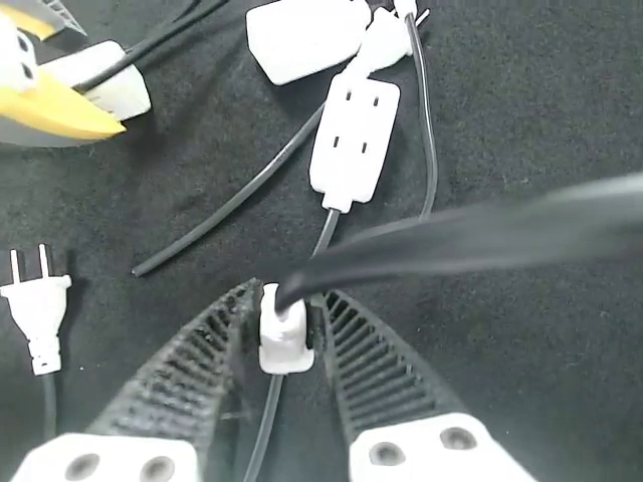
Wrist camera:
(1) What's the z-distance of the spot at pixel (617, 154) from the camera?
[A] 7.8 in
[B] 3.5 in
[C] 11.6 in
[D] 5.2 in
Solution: [A]
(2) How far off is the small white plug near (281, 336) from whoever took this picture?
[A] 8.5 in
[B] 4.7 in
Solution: [B]
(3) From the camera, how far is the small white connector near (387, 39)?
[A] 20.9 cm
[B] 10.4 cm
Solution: [A]
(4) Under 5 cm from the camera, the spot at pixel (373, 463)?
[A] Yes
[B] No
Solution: [B]
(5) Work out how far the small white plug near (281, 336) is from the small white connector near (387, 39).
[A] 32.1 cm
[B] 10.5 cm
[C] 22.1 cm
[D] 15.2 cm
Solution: [D]
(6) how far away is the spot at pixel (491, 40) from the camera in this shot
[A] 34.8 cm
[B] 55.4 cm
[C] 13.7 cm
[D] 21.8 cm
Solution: [D]
